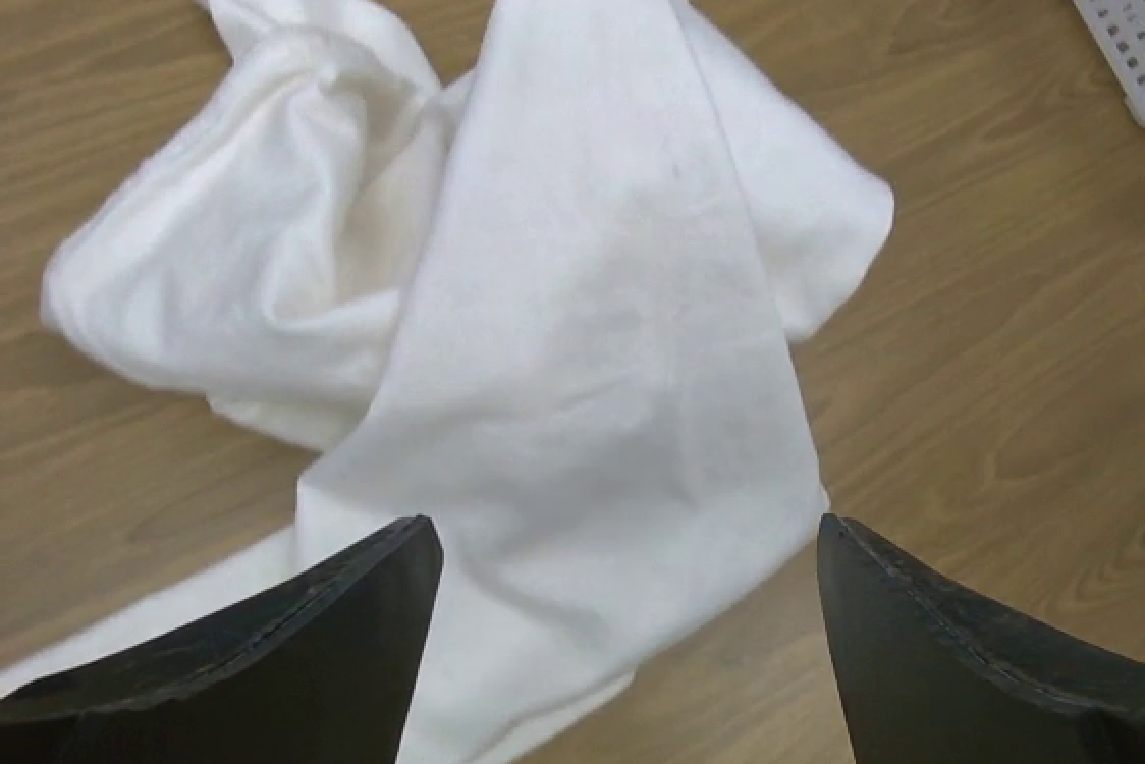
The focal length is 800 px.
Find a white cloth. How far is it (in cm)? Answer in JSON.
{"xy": [518, 290], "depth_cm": 21.1}
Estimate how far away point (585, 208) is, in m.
0.21
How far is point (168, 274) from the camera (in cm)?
22.2
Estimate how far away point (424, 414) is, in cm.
21.7
